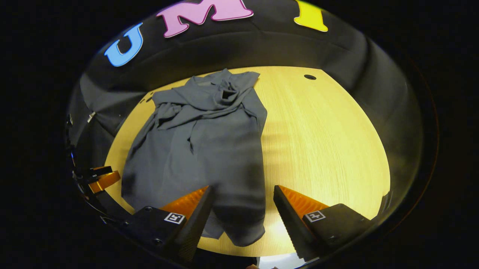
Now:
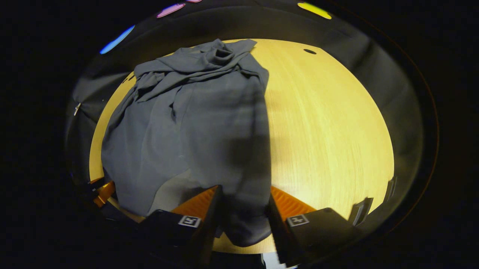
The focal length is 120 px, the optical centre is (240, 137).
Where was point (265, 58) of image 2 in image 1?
[267, 92]
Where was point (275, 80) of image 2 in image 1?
[272, 117]
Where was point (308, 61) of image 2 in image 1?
[307, 89]
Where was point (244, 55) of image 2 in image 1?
[248, 91]
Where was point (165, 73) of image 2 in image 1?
[181, 105]
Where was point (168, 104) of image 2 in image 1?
[186, 137]
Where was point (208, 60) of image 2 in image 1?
[217, 101]
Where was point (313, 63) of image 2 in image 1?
[312, 92]
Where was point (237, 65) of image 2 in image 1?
[241, 103]
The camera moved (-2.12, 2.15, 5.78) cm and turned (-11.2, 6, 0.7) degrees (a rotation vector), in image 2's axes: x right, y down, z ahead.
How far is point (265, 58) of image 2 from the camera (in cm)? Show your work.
Match in image 1: (267, 92)
Lens distortion: too large to triangulate
Estimated depth ≈ 24.9 cm
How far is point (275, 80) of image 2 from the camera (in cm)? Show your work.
Match in image 1: (272, 117)
Lens distortion: too large to triangulate
Estimated depth ≈ 20.6 cm
